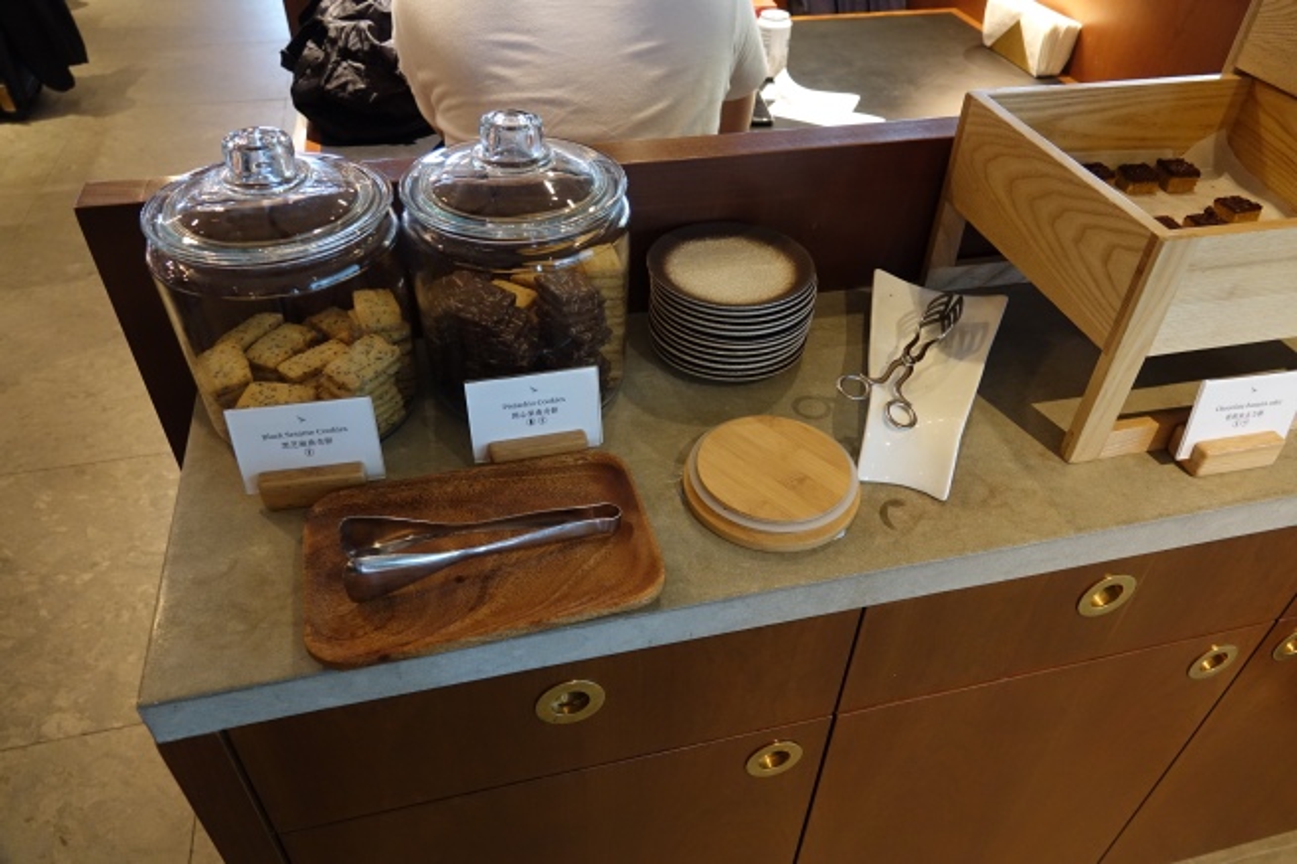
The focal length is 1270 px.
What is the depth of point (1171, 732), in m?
1.290
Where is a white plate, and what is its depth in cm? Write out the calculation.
Location: (924, 388)
Endpoints: (910, 487), (936, 291)
Apparent size = √((936 − 910)² + (487 − 291)²) = 198 px
Actual size ≈ 17.1 cm
Distance = focal length × actual size / apparent size = 1270 × 17.1 / 198 = 109.7 cm
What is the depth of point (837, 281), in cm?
126.5
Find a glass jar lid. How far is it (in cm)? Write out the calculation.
Location: (267, 206)
Endpoints: (141, 218), (390, 196)
Apparent size = √((390 − 141)² + (218 − 196)²) = 250 px
Actual size ≈ 18.6 cm
Distance = focal length × actual size / apparent size = 1270 × 18.6 / 250 = 94.5 cm
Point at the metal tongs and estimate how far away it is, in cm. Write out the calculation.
Location: (414, 566)
Endpoints: (346, 560), (619, 515)
Apparent size = √((619 − 346)² + (560 − 515)²) = 277 px
Actual size ≈ 20.4 cm
Distance = focal length × actual size / apparent size = 1270 × 20.4 / 277 = 93.5 cm
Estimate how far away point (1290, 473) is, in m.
1.057
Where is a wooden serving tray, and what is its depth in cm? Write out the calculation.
Location: (485, 578)
Endpoints: (307, 598), (647, 526)
Apparent size = √((647 − 307)² + (598 − 526)²) = 348 px
Actual size ≈ 25.4 cm
Distance = focal length × actual size / apparent size = 1270 × 25.4 / 348 = 92.7 cm
